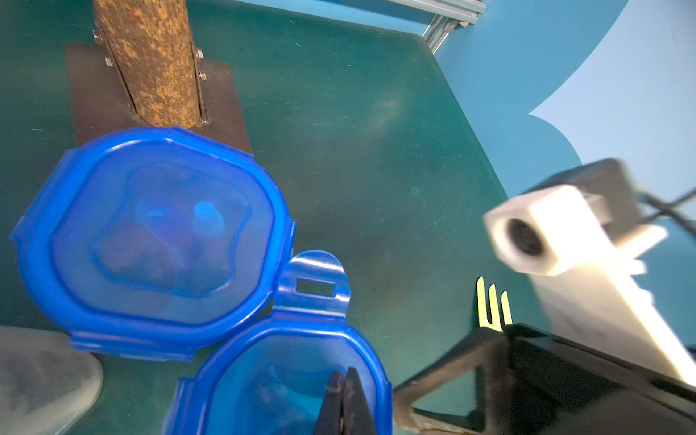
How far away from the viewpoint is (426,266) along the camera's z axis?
33.0 cm

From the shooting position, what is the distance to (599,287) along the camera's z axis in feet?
0.288

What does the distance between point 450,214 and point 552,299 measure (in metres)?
0.289

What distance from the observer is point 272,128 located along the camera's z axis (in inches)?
11.43

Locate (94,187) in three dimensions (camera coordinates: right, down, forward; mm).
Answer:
(-89, -17, 87)

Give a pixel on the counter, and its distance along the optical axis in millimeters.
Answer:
[377,132], 366 millimeters

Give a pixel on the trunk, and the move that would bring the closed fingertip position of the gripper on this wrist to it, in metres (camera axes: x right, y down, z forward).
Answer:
[147,65], offset (-0.143, -0.168, 0.083)

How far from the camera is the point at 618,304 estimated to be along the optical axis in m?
0.085

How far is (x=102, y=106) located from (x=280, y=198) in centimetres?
23.7

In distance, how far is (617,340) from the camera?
0.301 feet

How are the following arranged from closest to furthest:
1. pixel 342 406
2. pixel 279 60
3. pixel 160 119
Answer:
pixel 342 406 < pixel 160 119 < pixel 279 60

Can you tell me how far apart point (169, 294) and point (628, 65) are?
576 millimetres

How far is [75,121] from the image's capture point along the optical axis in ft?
0.685

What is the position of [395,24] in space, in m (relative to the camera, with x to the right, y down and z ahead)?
(0.099, -0.378, 0.463)

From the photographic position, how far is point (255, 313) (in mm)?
94

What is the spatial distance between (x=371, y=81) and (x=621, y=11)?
341 millimetres

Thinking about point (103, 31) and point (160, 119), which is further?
point (160, 119)

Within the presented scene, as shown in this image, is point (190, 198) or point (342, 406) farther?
point (190, 198)

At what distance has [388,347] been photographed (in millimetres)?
272
